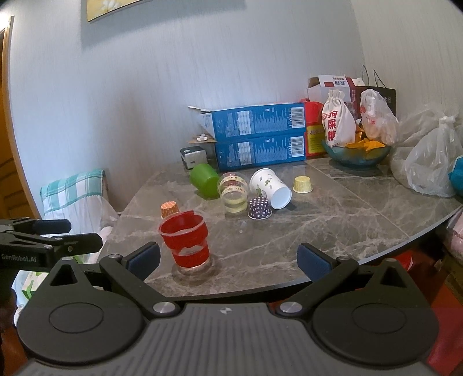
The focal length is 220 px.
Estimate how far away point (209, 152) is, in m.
0.84
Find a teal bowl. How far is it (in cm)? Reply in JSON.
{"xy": [357, 158], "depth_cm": 52.0}
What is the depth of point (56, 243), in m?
0.12
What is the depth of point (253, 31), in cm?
74.5
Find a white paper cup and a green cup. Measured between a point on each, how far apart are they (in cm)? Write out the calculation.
White paper cup: pixel (264, 183), depth ≈ 43.6 cm
Green cup: pixel (203, 176), depth ≈ 53.2 cm
Offset in the image plane ≈ 13.7 cm
Depth offset = 53.2 − 43.6 = 9.6 cm
Straight-line distance = √(offset in the image plane² + depth offset²) = √(13.7² + 9.6²) = 16.7 cm
